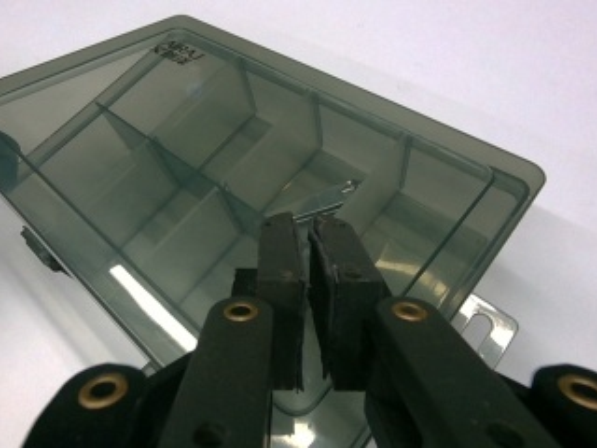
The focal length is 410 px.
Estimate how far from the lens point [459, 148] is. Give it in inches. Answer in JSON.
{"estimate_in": 6.2}

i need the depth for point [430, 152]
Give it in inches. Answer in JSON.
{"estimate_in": 6.6}

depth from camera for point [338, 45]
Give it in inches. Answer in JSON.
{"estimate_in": 10.2}

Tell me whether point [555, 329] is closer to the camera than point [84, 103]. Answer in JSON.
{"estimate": true}

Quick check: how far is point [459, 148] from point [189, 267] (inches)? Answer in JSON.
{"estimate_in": 4.7}

